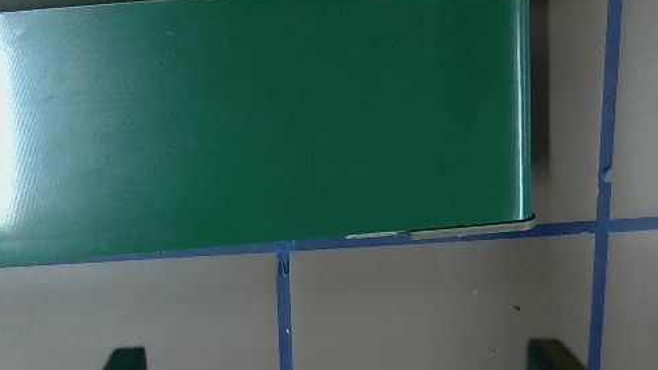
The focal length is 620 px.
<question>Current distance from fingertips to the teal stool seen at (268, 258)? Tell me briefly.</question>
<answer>I can't tell, because I don't see any teal stool.</answer>
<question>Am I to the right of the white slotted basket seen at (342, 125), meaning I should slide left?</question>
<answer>I can't see the white slotted basket here.</answer>
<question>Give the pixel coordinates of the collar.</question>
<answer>I don't see any collar in this image.</answer>
